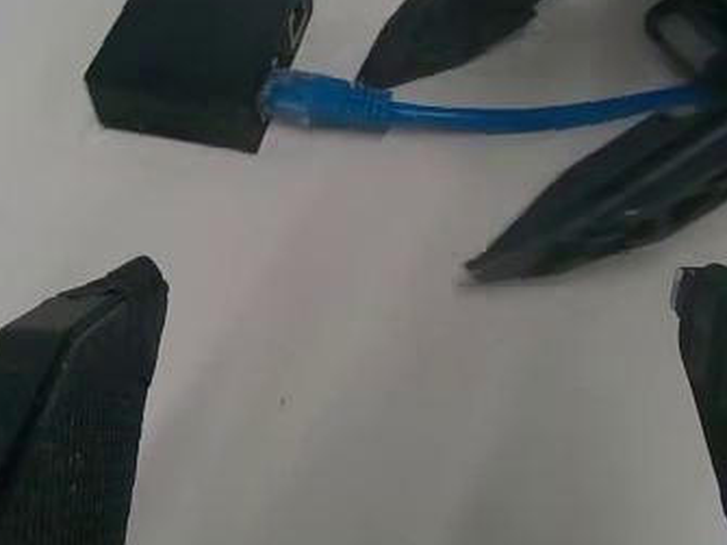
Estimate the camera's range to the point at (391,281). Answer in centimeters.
Estimated at 20 cm.
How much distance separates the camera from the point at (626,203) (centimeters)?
I'd estimate 17 cm.
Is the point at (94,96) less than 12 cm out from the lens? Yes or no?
No.
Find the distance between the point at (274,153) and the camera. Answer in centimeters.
Maybe 22 cm.
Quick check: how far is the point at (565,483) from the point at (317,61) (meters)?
Best guess: 0.13 m.
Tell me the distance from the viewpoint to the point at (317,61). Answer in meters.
That's 0.23 m.
